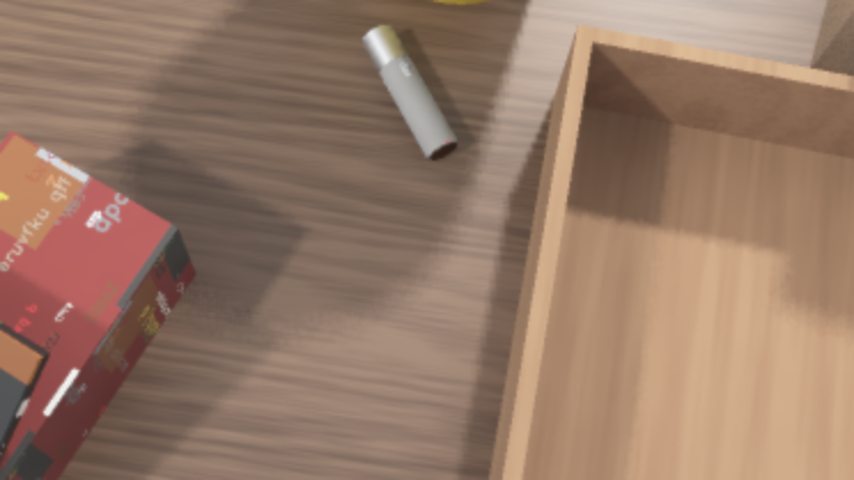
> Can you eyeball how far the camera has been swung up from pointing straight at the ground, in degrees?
around 19°
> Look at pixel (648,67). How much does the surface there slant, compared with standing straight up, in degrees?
around 0°
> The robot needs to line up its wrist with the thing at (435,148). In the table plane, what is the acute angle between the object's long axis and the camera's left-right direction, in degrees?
around 62°
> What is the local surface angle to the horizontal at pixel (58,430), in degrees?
around 90°
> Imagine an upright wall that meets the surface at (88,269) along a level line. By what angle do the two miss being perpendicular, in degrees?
around 0°
